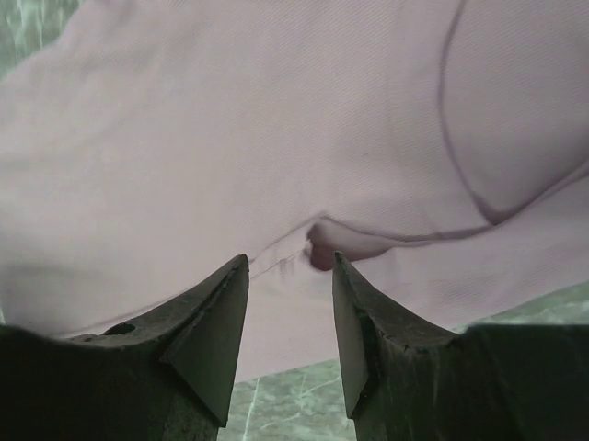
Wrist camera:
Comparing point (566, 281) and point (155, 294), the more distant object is point (155, 294).
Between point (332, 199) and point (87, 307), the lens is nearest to point (332, 199).
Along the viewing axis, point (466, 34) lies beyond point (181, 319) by 8.7 cm.
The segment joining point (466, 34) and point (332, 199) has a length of 10.7 cm.
